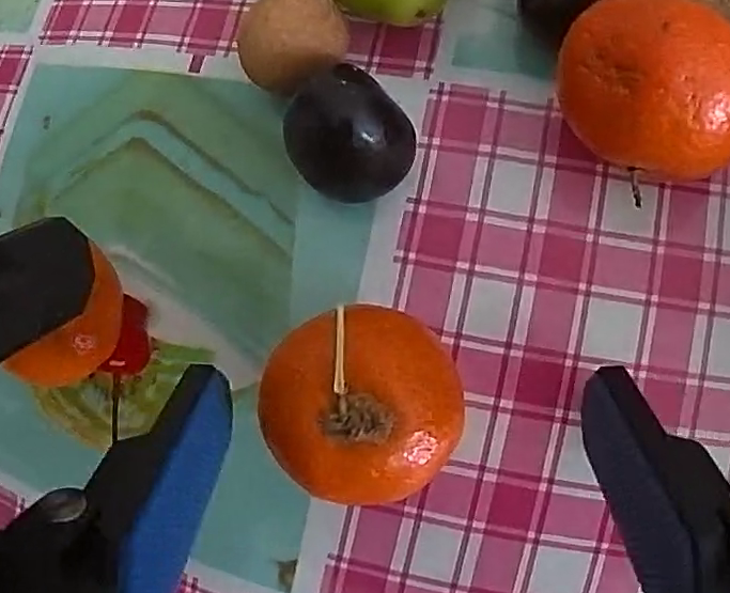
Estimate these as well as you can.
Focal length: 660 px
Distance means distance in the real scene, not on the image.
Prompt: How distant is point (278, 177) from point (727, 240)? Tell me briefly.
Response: Somewhere around 10.1 centimetres.

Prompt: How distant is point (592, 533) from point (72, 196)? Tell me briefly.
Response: Somewhere around 14.9 centimetres.

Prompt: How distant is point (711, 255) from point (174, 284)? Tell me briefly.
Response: Somewhere around 12.0 centimetres.

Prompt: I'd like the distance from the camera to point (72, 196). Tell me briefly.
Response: Around 16.0 centimetres.

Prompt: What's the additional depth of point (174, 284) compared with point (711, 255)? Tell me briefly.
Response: Around 2.5 centimetres deeper.

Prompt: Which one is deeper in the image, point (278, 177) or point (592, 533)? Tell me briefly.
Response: Probably point (278, 177).

